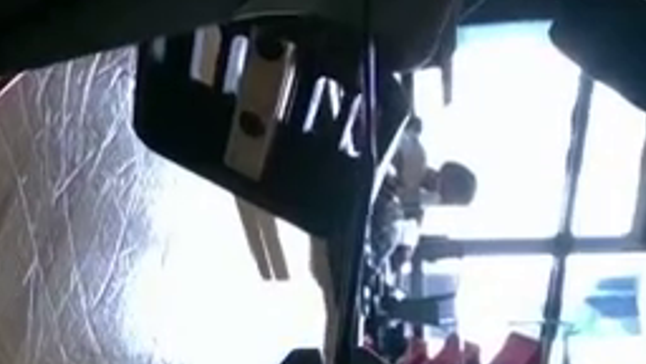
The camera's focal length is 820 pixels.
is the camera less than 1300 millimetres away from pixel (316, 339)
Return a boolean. true
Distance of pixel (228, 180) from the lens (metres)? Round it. Pixel (228, 180) has a depth from the camera of 0.18 metres.
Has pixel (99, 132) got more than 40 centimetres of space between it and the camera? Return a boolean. false
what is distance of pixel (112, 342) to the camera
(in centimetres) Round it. The camera sees pixel (112, 342) at a depth of 21 centimetres.
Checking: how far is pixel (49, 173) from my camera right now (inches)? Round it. Seen from the camera, pixel (49, 173) lies at a depth of 7 inches.
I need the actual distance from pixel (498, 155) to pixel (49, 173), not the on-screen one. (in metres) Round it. As the crow flies, pixel (498, 155) to pixel (49, 173) is 2.83 metres.
